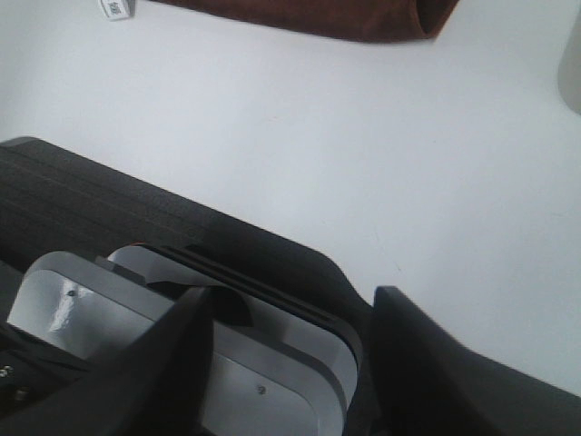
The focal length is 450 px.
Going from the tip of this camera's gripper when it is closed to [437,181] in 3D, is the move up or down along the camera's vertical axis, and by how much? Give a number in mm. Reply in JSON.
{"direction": "up", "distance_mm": 47}

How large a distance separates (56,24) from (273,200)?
0.922ft

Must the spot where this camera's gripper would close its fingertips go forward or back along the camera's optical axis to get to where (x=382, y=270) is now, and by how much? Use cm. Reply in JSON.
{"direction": "forward", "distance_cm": 23.2}

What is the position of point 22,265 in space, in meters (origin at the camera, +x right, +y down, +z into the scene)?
(-0.257, 0.060, 0.439)

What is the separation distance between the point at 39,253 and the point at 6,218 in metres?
0.051

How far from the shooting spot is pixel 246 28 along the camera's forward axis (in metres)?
0.397

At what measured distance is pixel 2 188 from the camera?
44.7cm

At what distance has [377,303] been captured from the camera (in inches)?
4.42

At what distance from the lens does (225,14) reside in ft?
1.310

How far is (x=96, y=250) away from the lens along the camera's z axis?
419 millimetres

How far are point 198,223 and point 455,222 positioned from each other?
0.210m

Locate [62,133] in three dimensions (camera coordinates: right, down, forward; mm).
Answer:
(-217, -65, 435)

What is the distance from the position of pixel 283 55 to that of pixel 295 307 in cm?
20.9

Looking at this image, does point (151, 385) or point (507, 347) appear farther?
point (507, 347)

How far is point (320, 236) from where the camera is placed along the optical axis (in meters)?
0.367

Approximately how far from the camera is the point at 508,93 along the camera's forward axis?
13.42 inches

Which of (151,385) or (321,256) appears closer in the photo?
(151,385)

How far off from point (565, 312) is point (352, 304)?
14.7 cm

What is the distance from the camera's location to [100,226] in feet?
1.374

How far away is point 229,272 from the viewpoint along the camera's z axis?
0.376m

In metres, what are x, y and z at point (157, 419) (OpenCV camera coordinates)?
(-0.022, 0.035, 0.075)

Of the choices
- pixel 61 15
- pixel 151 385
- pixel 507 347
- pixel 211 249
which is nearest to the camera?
pixel 151 385

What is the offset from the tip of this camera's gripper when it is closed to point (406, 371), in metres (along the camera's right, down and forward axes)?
(0.023, 0.003, -0.027)

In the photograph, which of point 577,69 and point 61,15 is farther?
point 61,15

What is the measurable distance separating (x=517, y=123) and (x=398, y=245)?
0.125m

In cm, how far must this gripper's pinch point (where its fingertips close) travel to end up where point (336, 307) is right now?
24.3

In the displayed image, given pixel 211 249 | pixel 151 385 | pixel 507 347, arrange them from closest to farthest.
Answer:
pixel 151 385
pixel 507 347
pixel 211 249
